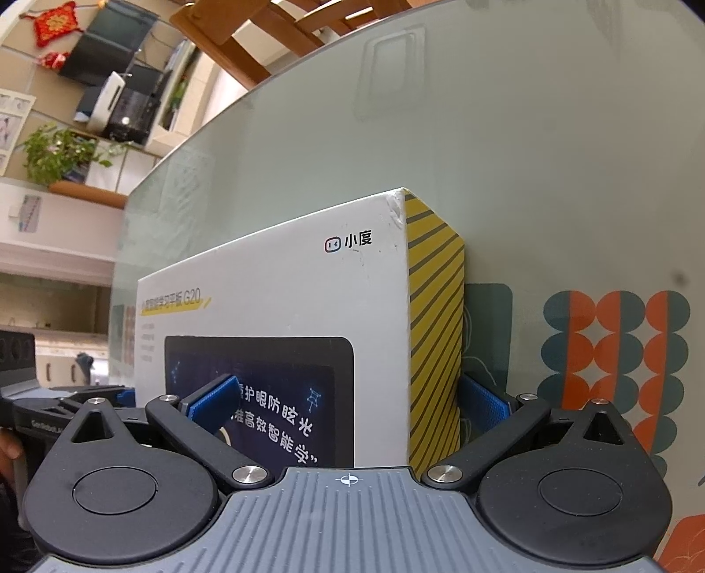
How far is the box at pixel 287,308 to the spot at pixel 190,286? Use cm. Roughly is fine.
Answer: 8
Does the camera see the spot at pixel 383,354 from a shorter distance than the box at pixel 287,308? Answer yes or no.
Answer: Yes.
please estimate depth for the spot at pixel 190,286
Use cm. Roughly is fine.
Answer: 17
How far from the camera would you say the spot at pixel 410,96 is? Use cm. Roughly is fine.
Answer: 20
